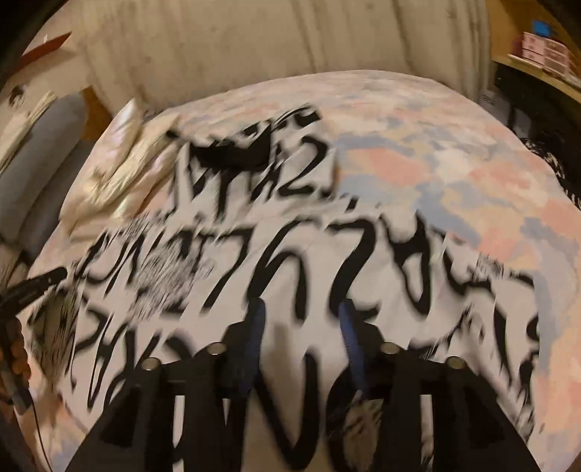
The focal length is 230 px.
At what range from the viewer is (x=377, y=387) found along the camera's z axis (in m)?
0.062

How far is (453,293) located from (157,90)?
5.945ft

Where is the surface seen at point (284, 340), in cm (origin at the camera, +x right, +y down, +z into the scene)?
(-0.5, 7.9, 16.2)

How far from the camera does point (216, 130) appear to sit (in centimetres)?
60.2

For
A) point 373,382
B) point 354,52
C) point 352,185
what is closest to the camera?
point 373,382

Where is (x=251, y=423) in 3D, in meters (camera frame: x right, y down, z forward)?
(-0.029, 0.132, 0.120)

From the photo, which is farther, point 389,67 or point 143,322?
point 389,67

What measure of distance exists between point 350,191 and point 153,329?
0.287 m

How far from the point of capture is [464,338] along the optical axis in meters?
0.129

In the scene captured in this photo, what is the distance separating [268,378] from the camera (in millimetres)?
144

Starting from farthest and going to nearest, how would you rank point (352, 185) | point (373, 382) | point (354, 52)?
point (354, 52) > point (352, 185) > point (373, 382)

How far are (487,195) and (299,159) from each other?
0.304 m

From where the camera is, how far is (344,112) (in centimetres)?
52.5

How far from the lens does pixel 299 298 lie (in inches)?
7.27

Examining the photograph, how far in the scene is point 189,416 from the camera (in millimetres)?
44

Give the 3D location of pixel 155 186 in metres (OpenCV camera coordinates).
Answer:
(-0.292, -0.109, 0.428)

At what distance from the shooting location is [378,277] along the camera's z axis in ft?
0.616

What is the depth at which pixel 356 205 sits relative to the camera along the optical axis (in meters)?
0.261

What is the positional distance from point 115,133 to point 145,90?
1.259 m

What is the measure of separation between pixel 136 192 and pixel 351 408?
49.2cm

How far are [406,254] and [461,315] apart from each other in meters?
0.080

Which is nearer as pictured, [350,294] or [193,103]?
[350,294]

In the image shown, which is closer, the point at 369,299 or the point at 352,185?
the point at 369,299
